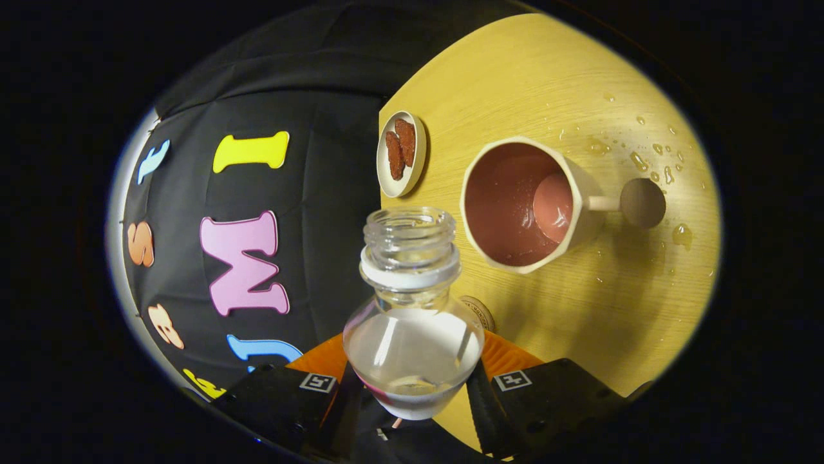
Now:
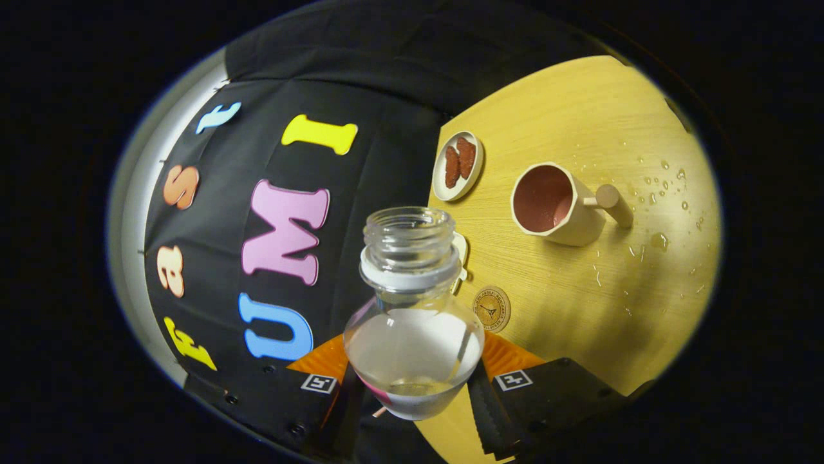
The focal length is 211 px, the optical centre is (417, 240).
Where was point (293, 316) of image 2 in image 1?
[283, 346]
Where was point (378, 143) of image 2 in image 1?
[315, 145]
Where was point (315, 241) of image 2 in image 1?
[275, 268]
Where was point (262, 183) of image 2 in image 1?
[206, 221]
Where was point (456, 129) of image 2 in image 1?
[393, 111]
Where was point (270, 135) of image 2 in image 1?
[202, 167]
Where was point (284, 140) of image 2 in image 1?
[216, 168]
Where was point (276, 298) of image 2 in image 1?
[260, 333]
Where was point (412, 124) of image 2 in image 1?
[349, 116]
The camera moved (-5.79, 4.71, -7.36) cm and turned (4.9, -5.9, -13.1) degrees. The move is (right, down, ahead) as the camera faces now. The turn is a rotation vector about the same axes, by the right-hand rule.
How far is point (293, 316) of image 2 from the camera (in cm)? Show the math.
Same point in image 1: (283, 346)
Lens distortion: too large to triangulate
Estimated depth ≈ 62.6 cm
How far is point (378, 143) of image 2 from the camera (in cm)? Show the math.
Same point in image 1: (315, 145)
Lens distortion: too large to triangulate
Estimated depth ≈ 74.7 cm
